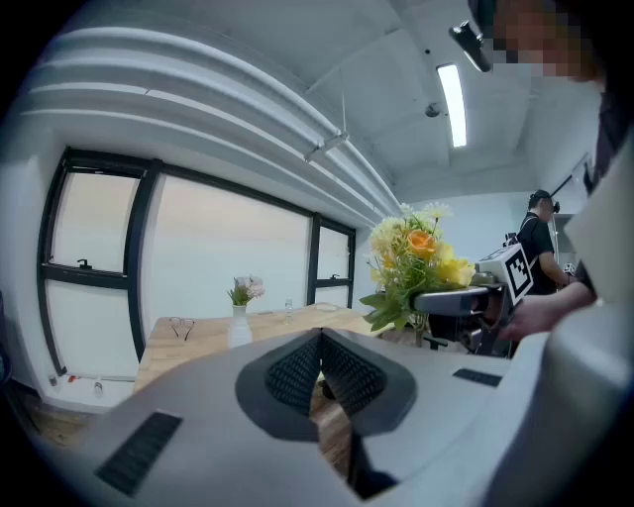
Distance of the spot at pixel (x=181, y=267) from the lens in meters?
0.91
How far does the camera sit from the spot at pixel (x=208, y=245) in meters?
1.06
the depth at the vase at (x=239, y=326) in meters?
0.50
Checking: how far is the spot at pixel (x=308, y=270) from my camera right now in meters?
1.80
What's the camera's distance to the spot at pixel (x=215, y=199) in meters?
1.08
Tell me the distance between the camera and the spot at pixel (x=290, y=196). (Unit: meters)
1.41
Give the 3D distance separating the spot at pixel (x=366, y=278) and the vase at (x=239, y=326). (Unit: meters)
2.04
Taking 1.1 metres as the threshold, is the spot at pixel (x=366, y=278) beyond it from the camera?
Yes.
